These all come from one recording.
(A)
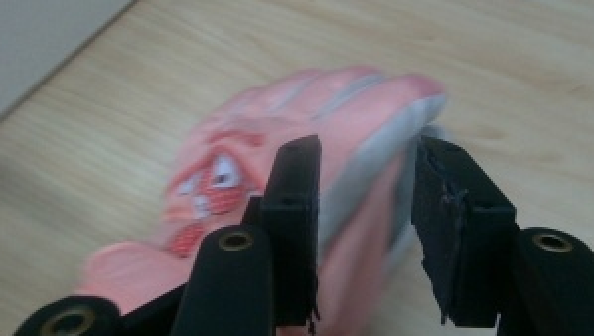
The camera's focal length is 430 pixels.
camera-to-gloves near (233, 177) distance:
14.4 centimeters
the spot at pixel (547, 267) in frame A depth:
6.2 centimeters
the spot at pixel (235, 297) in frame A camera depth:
6.0 centimeters
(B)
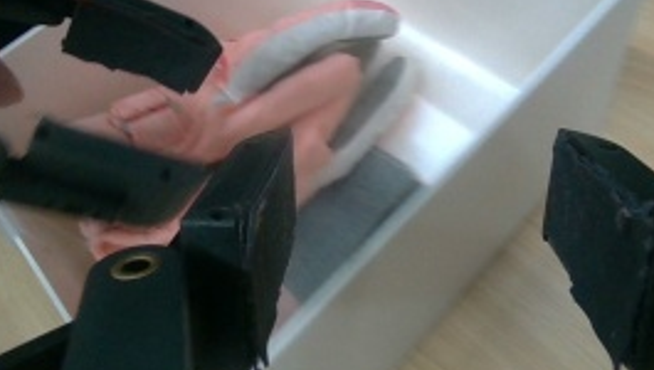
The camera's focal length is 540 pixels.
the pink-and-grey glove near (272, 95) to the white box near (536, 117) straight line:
12.6 centimeters
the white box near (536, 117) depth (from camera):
20.9 centimeters
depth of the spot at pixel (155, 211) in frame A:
24.6 centimeters
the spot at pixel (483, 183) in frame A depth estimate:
8.0 centimeters
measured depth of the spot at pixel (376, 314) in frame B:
21.0 centimeters
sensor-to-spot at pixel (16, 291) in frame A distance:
22.8 centimeters
